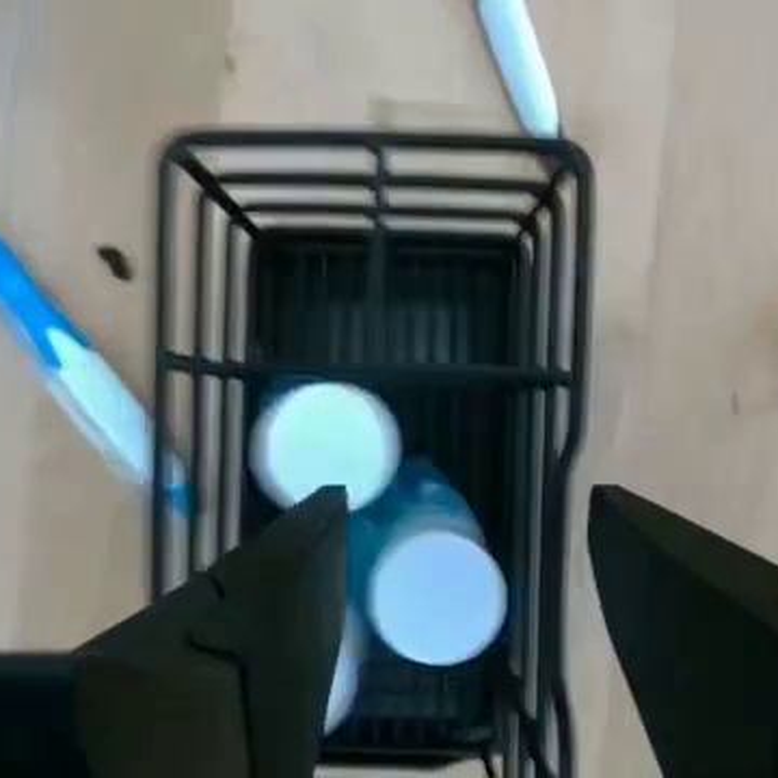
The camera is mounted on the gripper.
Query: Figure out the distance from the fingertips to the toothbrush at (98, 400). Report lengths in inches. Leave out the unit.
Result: 5.7
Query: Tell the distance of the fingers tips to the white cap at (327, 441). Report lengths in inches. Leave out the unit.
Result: 1.0
